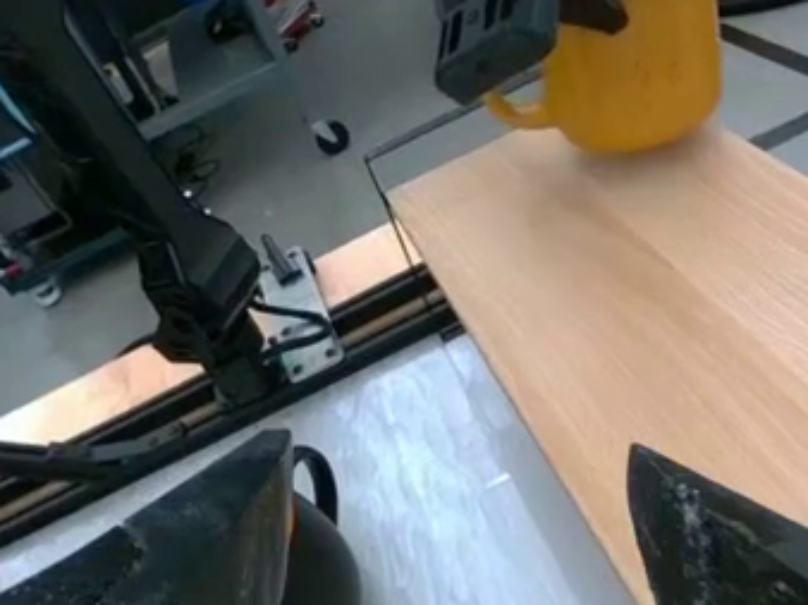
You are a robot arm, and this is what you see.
- my fingertips and the yellow mug: how far apart?
- ~38.2 centimetres
